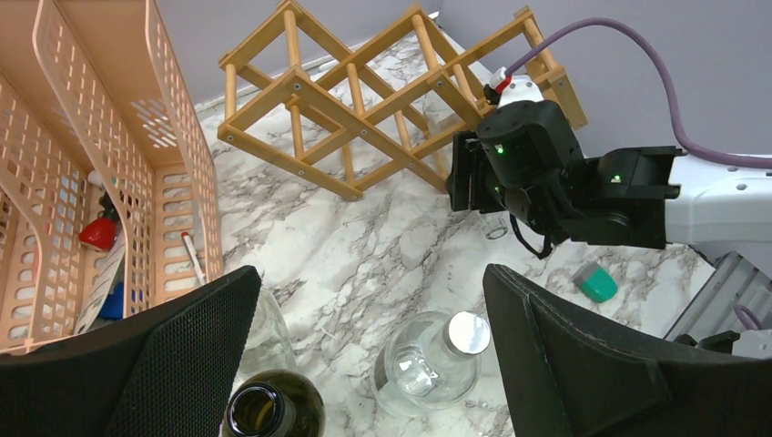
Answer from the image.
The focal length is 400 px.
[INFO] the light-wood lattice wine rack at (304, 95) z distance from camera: 40.4 centimetres
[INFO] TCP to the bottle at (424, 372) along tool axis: 3.7 centimetres
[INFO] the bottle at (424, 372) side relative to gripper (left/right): right
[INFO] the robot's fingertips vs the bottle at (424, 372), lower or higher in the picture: higher
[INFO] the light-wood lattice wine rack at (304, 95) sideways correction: left 7.8 centimetres
